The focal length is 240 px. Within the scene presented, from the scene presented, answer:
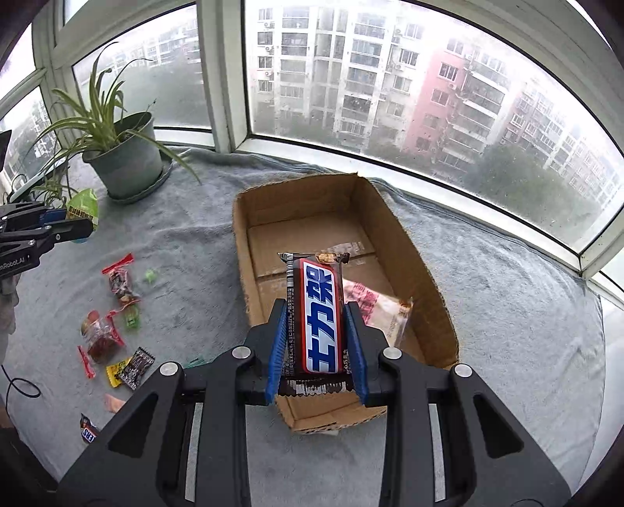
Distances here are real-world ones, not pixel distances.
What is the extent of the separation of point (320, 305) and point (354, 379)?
3.8 cm

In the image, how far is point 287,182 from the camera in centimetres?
27.9

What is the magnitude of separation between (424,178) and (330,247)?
222 millimetres

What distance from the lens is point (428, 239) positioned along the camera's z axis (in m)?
0.324

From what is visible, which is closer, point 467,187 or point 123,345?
point 123,345

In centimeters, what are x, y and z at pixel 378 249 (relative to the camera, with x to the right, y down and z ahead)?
(8.1, 0.3, 29.4)

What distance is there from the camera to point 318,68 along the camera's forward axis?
28.5 cm

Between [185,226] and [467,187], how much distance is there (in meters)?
0.460

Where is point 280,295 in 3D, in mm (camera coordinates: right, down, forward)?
(-36, 53, 260)

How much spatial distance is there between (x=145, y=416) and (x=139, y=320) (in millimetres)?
240

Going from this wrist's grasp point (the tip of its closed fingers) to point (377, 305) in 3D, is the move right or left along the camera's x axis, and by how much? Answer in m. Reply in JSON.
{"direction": "right", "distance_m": 0.059}

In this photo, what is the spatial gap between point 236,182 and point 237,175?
1.7cm

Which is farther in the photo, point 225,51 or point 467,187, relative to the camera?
point 467,187

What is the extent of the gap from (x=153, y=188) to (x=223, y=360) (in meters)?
0.387

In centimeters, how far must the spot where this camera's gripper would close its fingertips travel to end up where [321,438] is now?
15.4

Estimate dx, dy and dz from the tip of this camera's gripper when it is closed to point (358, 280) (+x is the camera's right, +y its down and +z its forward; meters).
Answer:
(0.052, 0.003, 0.149)

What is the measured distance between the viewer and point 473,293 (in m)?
0.275

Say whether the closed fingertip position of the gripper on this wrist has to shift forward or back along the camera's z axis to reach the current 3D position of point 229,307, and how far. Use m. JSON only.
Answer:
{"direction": "forward", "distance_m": 0.120}

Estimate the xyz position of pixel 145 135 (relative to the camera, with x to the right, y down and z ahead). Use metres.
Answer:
(-0.249, -0.164, 0.264)

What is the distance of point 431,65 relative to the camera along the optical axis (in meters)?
0.227

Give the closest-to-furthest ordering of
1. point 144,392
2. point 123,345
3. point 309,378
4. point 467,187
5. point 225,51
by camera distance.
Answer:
point 144,392, point 309,378, point 123,345, point 225,51, point 467,187

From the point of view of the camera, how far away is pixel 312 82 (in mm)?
307

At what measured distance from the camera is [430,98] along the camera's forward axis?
26.8 centimetres

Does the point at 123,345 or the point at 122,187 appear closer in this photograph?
the point at 123,345

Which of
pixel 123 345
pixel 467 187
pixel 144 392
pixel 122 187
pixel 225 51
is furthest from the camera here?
pixel 467 187

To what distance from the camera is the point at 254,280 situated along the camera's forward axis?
0.845 feet

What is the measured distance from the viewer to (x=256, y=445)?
167mm
